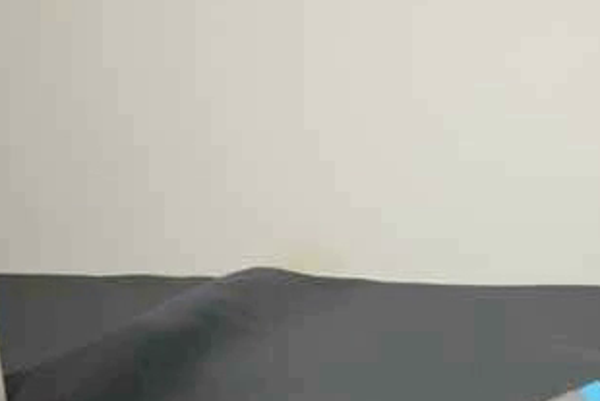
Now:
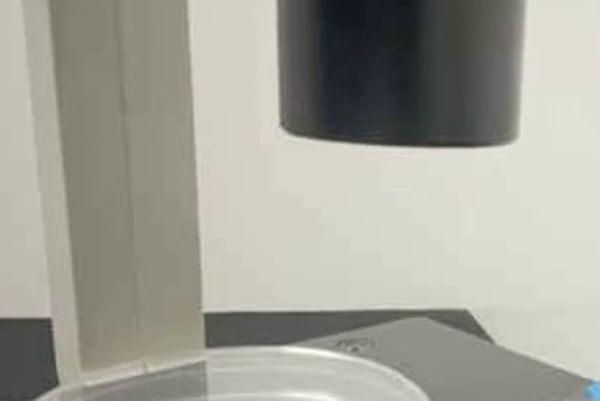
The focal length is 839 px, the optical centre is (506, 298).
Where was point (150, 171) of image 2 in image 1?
out of view
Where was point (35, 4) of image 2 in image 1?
out of view
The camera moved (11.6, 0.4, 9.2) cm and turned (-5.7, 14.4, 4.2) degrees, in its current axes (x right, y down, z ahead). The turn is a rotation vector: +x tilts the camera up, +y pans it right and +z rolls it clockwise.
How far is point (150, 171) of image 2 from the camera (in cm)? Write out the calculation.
Same point in image 1: out of view, so can't triangulate
Depth ≈ 25.3 cm
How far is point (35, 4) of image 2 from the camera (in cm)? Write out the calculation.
Same point in image 1: out of view, so can't triangulate
Depth ≈ 23.0 cm
